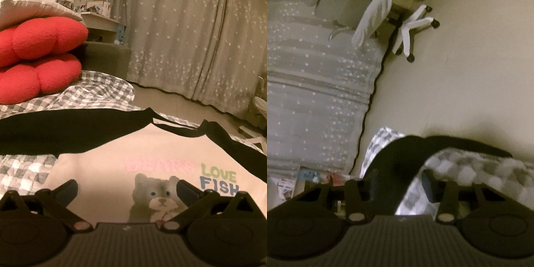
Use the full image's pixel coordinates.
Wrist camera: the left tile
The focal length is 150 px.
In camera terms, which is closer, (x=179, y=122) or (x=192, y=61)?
(x=179, y=122)

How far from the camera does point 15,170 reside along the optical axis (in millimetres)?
162

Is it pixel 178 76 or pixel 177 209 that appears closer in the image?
pixel 177 209

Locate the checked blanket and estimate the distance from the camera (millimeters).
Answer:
[5,174], 151 millimeters

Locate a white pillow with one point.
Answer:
[15,14]

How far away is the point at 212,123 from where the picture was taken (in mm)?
329

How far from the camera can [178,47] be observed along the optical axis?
1.466 m

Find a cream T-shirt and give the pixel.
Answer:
(107, 164)

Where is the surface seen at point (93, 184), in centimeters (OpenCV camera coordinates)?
(-4.7, 6.0, 17.2)

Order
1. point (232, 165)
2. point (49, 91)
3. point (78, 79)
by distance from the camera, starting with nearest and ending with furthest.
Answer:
point (232, 165)
point (49, 91)
point (78, 79)

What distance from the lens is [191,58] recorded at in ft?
4.903

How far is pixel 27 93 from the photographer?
0.305 metres

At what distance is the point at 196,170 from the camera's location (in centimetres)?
22.7

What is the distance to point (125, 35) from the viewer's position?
4.903 feet

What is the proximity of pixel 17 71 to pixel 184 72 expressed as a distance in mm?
1670

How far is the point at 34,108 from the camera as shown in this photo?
313mm

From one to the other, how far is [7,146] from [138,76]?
5.624ft

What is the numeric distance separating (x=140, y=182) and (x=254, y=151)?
0.320 metres

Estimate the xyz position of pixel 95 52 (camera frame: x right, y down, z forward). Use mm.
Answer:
(-137, -304, 502)

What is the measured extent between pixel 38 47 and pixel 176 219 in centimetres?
42.8
